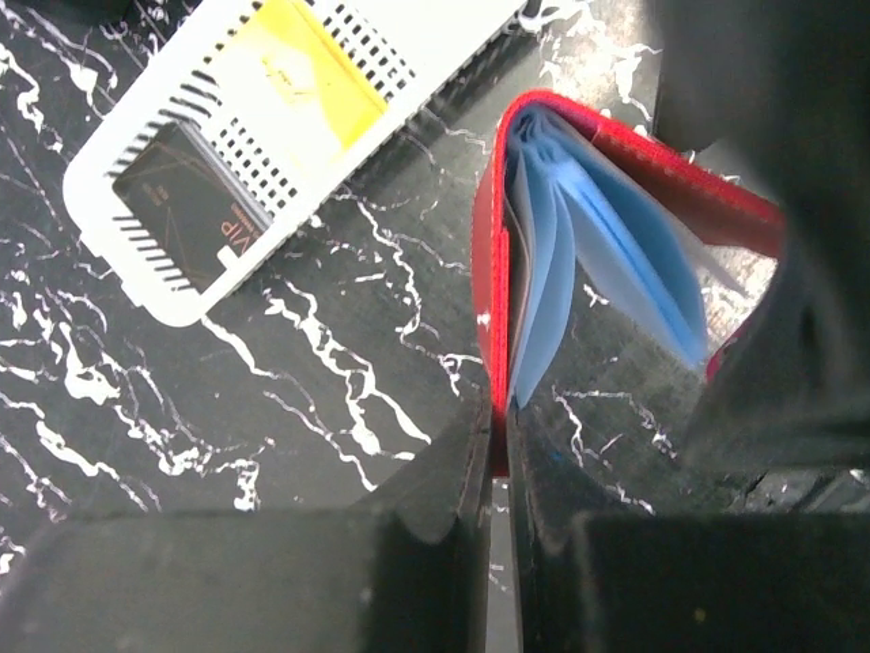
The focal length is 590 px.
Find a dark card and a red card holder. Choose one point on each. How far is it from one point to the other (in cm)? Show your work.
Dark card: pixel (184, 193), depth ≈ 32.4 cm
Red card holder: pixel (732, 218), depth ≈ 12.2 cm
Gap across the image ≈ 23.2 cm
Depth gap = 32.4 − 12.2 = 20.2 cm
Distance = √(gap across the image² + depth gap²) = √(23.2² + 20.2²) = 30.8 cm
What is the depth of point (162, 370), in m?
0.37
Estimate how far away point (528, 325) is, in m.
0.12
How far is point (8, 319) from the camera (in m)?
0.38
